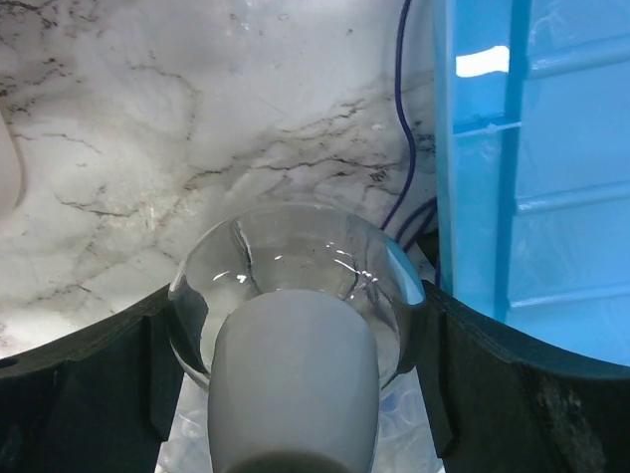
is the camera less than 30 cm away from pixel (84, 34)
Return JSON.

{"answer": true}

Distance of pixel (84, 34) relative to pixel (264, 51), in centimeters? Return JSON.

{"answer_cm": 5.8}

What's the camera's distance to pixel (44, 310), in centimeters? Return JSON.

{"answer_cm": 17.2}

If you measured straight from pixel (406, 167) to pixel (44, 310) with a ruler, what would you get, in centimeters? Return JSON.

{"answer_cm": 16.6}

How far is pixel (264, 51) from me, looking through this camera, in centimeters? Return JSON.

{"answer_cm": 12.6}

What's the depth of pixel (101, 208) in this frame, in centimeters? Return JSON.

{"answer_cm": 15.0}

